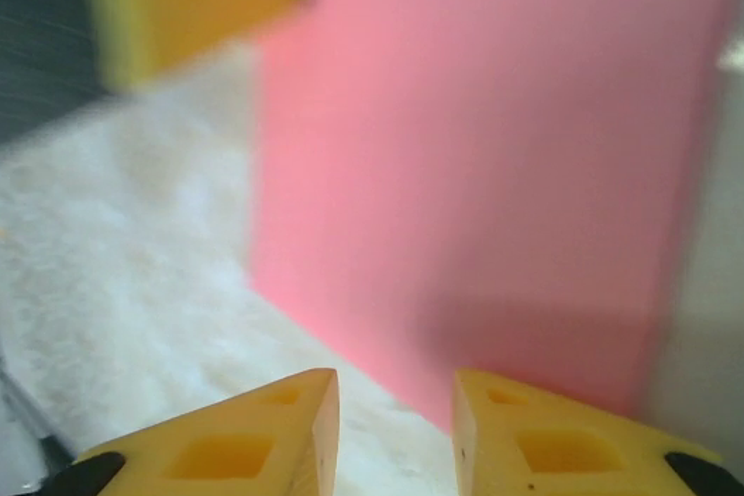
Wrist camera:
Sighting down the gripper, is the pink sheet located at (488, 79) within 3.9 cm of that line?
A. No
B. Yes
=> A.
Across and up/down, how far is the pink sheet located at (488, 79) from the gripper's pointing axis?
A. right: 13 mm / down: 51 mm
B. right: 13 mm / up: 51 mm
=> B.
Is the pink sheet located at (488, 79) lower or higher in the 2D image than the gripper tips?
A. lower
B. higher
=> B.
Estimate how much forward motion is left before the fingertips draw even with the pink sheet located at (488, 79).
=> 12 mm
